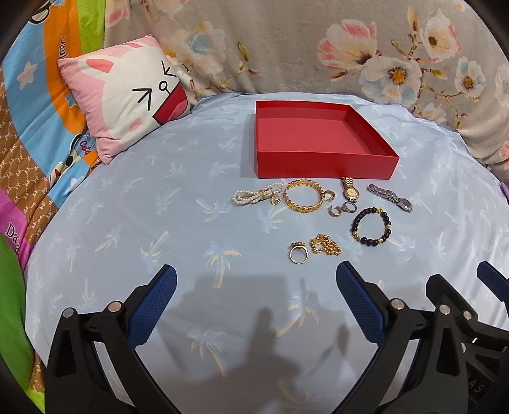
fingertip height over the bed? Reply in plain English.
The tips are 7.2 centimetres up.

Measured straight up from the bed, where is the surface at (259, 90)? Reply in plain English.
It's 3.5 centimetres up.

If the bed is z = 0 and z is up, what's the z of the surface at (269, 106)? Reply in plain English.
It's 3.6 centimetres up.

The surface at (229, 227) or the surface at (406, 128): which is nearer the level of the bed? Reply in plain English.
It's the surface at (229, 227).

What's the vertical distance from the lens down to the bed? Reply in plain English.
It's 19.1 centimetres up.

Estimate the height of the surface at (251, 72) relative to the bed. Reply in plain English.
It's 10.0 centimetres up.

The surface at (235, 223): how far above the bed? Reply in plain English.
It's 0.0 centimetres up.

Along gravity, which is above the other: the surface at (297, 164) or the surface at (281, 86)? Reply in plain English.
It's the surface at (281, 86).

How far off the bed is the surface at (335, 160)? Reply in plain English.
Its height is 3.6 centimetres.

